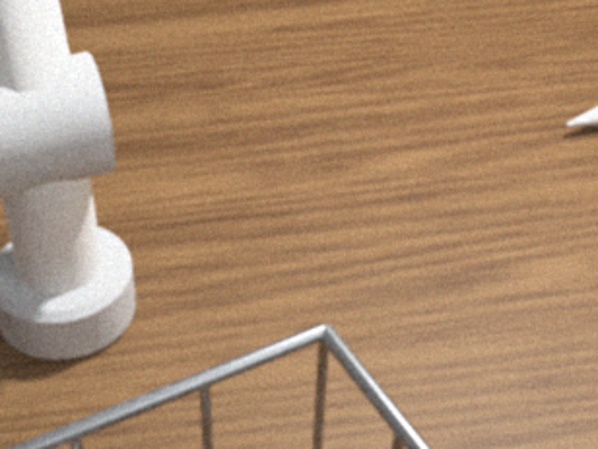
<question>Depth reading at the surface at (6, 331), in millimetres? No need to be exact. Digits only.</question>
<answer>507</answer>
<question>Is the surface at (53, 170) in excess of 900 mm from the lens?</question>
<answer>no</answer>
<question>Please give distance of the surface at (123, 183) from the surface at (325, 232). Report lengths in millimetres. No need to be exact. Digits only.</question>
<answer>131</answer>
